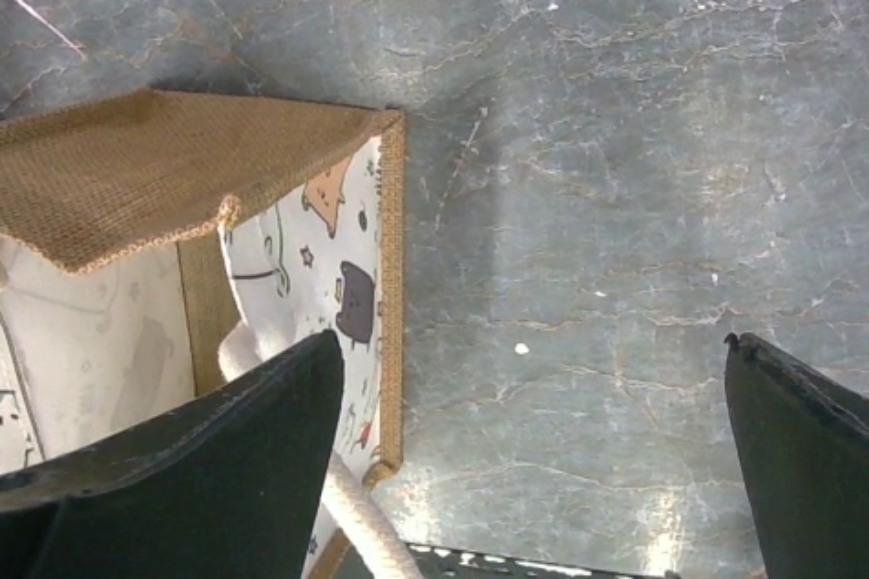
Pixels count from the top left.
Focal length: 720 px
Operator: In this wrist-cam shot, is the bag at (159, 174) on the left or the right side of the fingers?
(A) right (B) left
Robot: (B)
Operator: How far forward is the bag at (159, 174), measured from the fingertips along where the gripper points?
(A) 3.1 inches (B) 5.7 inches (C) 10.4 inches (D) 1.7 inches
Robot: (B)
